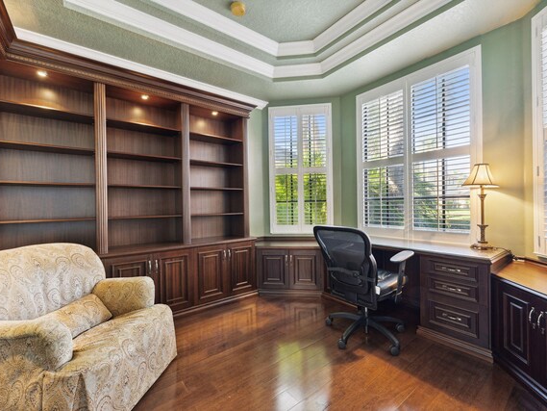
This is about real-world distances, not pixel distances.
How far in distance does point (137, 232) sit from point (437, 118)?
3688 mm

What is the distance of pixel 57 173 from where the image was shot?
267cm

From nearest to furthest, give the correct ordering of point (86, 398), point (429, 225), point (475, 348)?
point (86, 398) → point (475, 348) → point (429, 225)

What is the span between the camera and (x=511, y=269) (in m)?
2.00

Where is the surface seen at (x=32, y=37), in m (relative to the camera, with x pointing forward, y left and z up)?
(2.34, 2.12, 1.49)

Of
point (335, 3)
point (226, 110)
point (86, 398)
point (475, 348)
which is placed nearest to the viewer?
point (86, 398)

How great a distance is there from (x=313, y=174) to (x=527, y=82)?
240 centimetres

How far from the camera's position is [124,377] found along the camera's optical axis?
1531mm

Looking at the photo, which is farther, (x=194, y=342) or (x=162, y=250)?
(x=162, y=250)

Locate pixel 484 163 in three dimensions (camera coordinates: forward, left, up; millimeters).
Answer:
(2364, -2057, 410)

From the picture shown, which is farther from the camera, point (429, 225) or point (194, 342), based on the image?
point (429, 225)

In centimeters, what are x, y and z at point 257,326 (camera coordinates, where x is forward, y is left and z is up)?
(262, 16, -125)

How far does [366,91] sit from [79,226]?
382 centimetres

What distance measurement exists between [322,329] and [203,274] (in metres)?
1.51

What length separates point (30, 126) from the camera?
2.57 metres

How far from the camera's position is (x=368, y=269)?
207 cm

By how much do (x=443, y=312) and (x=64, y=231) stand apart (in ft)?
12.3

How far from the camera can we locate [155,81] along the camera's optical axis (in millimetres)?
2819

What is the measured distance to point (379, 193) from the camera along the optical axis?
332 centimetres

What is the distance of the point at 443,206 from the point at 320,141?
6.10 ft

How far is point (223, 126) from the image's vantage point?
378cm

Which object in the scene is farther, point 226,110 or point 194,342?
point 226,110

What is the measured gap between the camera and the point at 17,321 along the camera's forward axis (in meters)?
1.51
